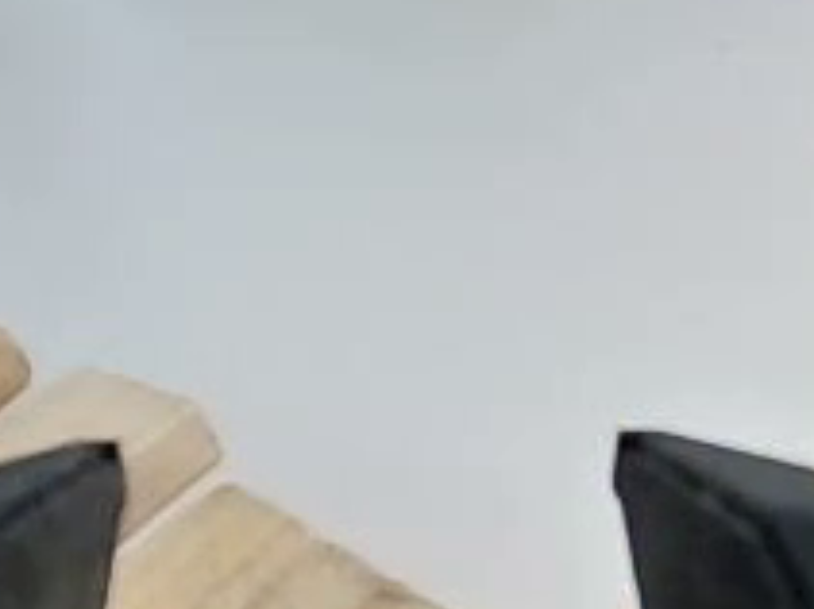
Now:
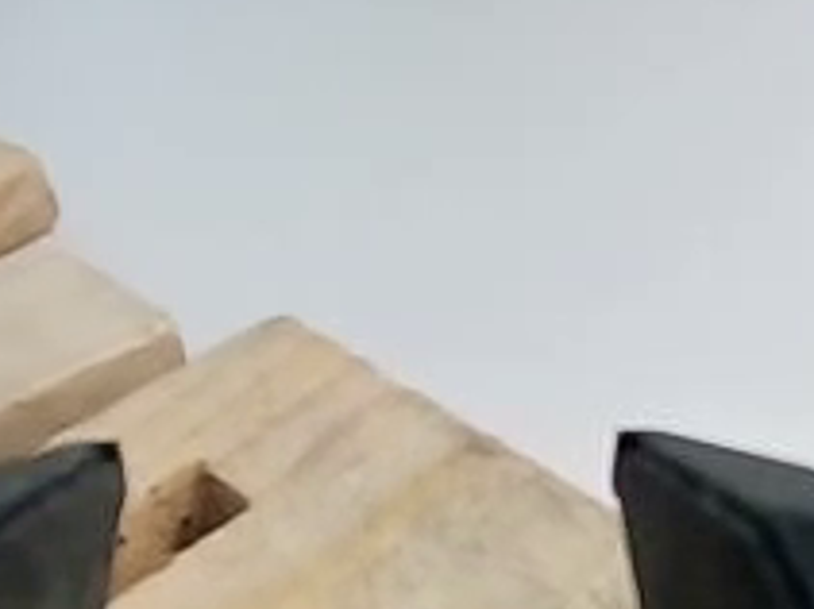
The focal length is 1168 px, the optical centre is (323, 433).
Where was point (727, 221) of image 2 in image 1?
[653, 325]
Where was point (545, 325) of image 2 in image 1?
[482, 450]
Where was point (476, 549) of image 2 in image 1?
out of view
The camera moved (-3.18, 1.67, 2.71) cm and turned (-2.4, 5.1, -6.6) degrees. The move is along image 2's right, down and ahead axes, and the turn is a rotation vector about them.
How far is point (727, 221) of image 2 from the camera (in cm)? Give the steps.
In image 1: (653, 325)
Lens distortion: small
Without the rotation = (653, 325) rotated by (2.4, -5.1, 6.6) degrees = (557, 310)
Shift in x = 557 − 727 = -170 px
Pixels from centre = 557 − 323 = 234 px
Depth = (focal length × move right − pixels from centre × move ahead) ÷ shift = (1168 × (-3.18) − 234 × 2.71) ÷ (-170) = (-3714.24 − 634.14) ÷ (-170) = -4348.38 ÷ (-170) = 25.6 cm
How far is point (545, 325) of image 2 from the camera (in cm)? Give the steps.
In image 1: (482, 450)
Lens distortion: small
Without the rotation = (482, 450) rotated by (2.4, -5.1, 6.6) degrees = (377, 413)
Shift in x = 377 − 545 = -168 px
Pixels from centre = 377 − 323 = 54 px
Depth = (focal length × move right − pixels from centre × move ahead) ÷ shift = (1168 × (-3.18) − 54 × 2.71) ÷ (-168) = (-3714.24 − 146.34) ÷ (-168) = -3860.58 ÷ (-168) = 23.0 cm
